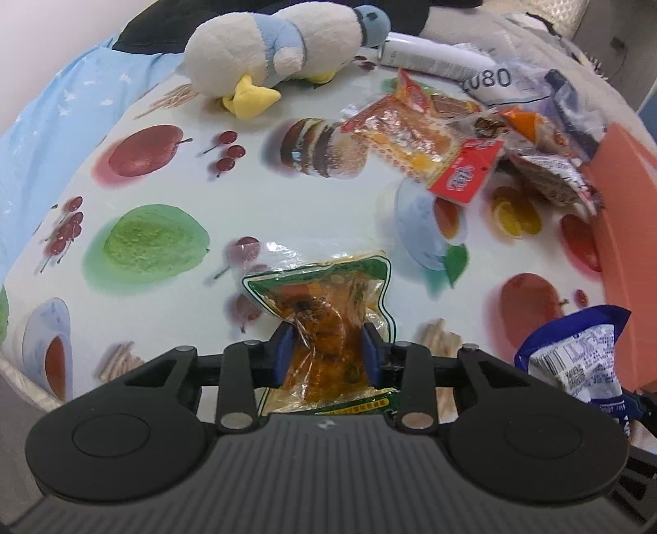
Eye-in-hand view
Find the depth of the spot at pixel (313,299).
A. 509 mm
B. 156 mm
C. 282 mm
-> B
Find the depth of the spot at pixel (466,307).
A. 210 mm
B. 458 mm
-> A
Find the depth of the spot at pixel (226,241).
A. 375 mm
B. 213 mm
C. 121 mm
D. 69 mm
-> B
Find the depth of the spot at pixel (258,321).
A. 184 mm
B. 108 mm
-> A
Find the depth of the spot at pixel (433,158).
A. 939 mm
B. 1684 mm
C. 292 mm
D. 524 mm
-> C
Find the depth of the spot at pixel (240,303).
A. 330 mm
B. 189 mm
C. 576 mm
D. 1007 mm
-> B
